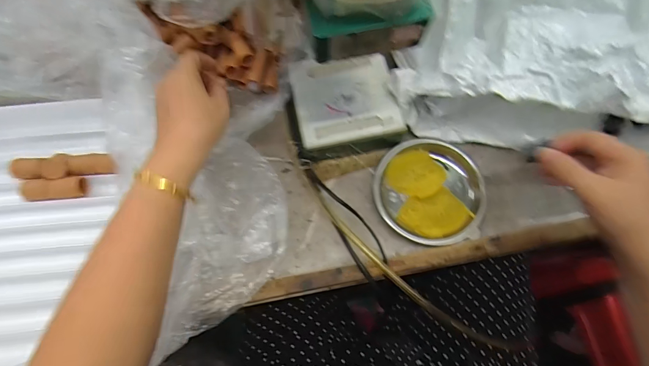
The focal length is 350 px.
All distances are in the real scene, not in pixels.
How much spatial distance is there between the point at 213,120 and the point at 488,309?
41.9 cm

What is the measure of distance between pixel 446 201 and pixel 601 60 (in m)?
0.208

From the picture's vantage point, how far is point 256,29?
1.155ft

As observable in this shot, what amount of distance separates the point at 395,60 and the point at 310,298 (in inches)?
13.55

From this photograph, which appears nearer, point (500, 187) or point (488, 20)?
point (488, 20)

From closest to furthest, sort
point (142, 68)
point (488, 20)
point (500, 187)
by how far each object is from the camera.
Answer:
point (142, 68)
point (488, 20)
point (500, 187)

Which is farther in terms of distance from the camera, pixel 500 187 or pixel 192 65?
pixel 500 187

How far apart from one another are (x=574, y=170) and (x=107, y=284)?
0.382 m

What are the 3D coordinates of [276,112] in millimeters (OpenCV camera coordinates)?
(-65, -96, 479)

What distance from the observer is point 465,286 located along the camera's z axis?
0.491 meters

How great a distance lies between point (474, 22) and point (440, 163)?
16.8 cm

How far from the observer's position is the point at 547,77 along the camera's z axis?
0.366 m

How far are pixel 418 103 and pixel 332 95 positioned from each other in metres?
0.112

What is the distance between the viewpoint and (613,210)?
283mm

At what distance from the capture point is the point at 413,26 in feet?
0.897

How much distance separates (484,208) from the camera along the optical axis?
16.43 inches

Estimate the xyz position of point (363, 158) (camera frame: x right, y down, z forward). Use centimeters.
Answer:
(5.1, -3.1, 45.5)

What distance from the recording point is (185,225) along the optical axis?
0.396 metres

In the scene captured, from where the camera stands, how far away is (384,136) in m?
0.421

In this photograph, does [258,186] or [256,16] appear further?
[258,186]

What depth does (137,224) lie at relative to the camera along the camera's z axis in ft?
0.905

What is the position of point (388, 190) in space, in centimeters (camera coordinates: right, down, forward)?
(8.1, 0.9, 44.4)

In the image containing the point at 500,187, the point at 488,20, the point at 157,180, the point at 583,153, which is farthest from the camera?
the point at 500,187
